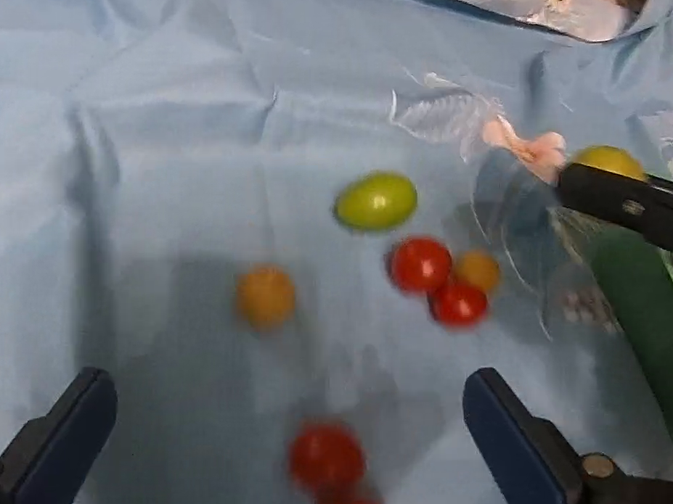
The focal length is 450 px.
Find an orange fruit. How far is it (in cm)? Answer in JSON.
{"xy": [265, 296], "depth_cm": 18.4}
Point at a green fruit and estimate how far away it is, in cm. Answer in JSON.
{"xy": [377, 200], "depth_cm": 22.8}
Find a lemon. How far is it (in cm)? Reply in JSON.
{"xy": [607, 159], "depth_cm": 16.9}
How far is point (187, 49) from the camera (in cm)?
25.6
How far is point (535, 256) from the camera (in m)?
0.255
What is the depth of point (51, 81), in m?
0.235
